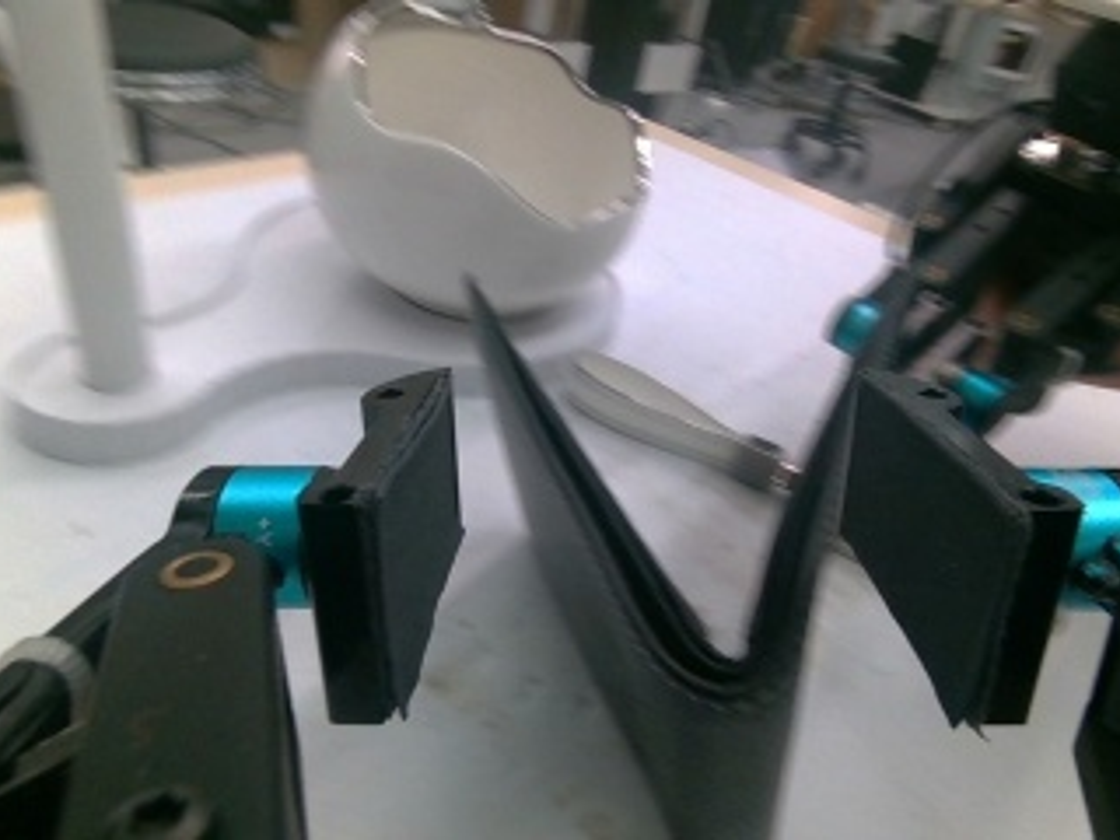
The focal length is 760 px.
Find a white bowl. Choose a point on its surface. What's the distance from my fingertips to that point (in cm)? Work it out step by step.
Where the fingertips would meet: at (654, 462), depth ≈ 11.2 cm
White bowl: at (453, 173), depth ≈ 24.6 cm
Forward = object depth - fingertip depth = 24.6 - 11.2 = 13.4 cm
Right of the fingertips ≈ -5.2 cm
Down from the fingertips ≈ -8.6 cm
Distance = sqrt(forward^2 + right^2 + down^2) = sqrt(13.4^2 + (-5.2)^2 + (-8.6)^2) = 16.7 cm
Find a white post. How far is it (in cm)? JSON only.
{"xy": [78, 194], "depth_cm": 20.1}
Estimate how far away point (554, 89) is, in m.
0.340
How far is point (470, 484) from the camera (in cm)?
25.1
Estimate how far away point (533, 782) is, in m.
0.174
